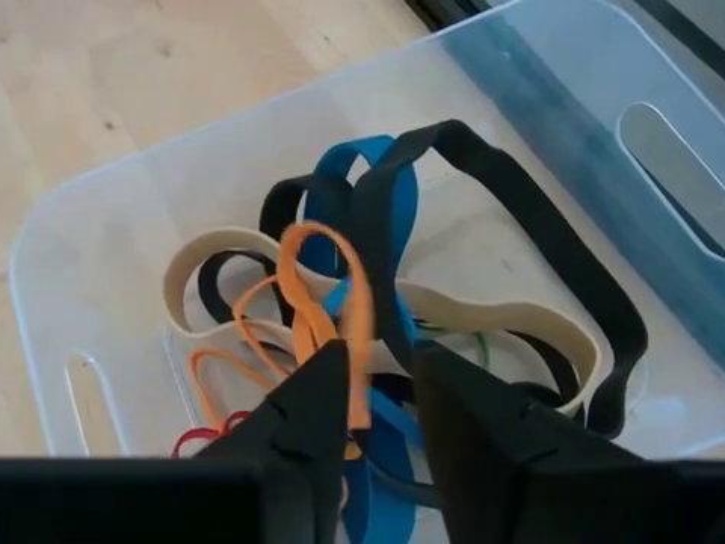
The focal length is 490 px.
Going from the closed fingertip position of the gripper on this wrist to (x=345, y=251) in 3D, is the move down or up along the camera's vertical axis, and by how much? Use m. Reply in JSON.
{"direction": "up", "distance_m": 0.025}

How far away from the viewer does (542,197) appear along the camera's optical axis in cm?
20.2

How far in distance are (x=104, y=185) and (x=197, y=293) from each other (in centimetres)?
7.7

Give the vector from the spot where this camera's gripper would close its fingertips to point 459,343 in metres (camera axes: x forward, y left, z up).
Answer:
(0.082, -0.034, -0.009)

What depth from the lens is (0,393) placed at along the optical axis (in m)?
0.19

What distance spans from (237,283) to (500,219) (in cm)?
11.6

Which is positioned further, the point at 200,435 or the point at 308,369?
the point at 200,435

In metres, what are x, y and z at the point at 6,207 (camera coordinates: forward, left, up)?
(0.218, 0.168, 0.030)

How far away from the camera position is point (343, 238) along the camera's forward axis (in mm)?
141

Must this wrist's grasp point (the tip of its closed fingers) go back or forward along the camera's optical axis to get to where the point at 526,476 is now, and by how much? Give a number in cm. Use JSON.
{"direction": "back", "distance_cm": 5.2}

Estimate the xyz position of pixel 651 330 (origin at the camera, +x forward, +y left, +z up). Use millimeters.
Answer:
(197, -113, -23)

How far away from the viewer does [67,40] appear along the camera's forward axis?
0.25m

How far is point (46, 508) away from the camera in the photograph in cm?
3.4

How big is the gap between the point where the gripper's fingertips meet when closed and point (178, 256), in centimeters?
9.5

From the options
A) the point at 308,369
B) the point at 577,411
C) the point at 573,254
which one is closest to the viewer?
the point at 308,369

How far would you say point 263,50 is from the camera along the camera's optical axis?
25.0cm

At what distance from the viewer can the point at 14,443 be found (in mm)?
183

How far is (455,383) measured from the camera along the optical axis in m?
0.08

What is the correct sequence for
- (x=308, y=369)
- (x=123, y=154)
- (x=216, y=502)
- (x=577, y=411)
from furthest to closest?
(x=123, y=154), (x=577, y=411), (x=308, y=369), (x=216, y=502)

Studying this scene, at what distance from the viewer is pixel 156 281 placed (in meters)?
0.21

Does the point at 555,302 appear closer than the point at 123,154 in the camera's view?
Yes

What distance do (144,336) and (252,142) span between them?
0.336ft

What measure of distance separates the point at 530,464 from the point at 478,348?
13.6 cm

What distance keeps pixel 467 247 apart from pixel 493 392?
137mm

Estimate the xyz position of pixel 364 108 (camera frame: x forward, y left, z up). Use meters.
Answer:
(0.238, -0.001, 0.080)

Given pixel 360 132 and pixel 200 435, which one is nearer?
pixel 200 435

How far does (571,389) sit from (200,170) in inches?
7.14
